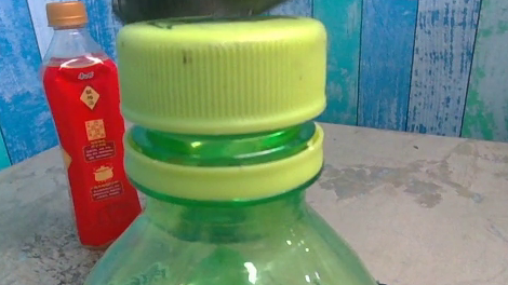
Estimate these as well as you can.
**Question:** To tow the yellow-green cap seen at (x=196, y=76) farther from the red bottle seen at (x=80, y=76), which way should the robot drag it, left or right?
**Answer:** right

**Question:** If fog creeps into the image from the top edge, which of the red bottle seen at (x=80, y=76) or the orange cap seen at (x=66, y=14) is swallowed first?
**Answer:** the orange cap

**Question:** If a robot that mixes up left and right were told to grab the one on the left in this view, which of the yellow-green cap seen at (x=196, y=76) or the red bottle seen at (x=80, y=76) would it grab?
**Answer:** the yellow-green cap

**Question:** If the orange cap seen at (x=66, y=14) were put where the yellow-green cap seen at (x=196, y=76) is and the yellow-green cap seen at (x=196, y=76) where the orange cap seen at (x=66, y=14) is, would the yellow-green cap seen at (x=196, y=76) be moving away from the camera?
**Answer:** yes

